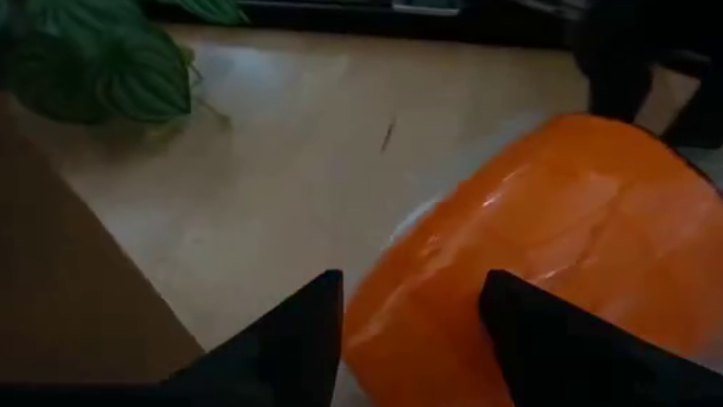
Depth to the spot at pixel [400, 140], please. -> 24.7 centimetres
What's the camera depth reading for the spot at pixel [585, 154]? -> 12.5 centimetres
With the spot at pixel [528, 191] as zero, what's the depth of the spot at pixel [244, 50]? -> 19.5 centimetres
